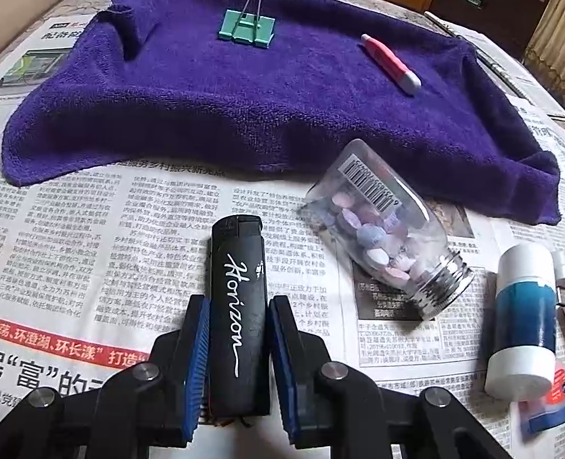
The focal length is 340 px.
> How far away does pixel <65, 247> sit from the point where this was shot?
It's 125 millimetres away.
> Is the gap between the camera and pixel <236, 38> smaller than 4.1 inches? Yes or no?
No
